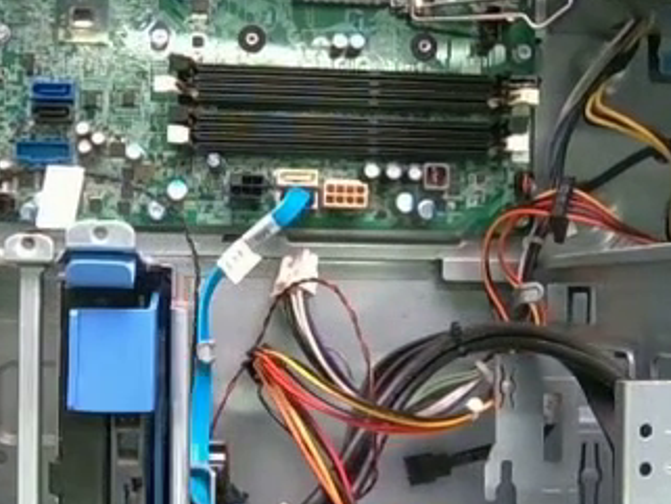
How far apart are the spot at (644, 415) and the spot at (402, 254) in real space, point to point? Tell me briefly. Around 0.166 m, point to point.
Between the spot at (644, 415) and the spot at (402, 254), which is further from where the shot was taken? Tell me briefly. the spot at (402, 254)
camera to the spot at (496, 107) distance pls
Answer in a sentence. The depth is 0.363 m.
Estimate how far from the lens the spot at (162, 151) is. Answer in a sentence. It's roughly 0.348 m from the lens.
depth of the spot at (222, 222)
Answer in a sentence. That's 0.352 m.
Is the spot at (157, 243) less than 0.5 m away from where the picture was taken? yes
I'm wondering how far the spot at (157, 243) is from the spot at (222, 222). Tell me briefly. Estimated: 0.030 m.
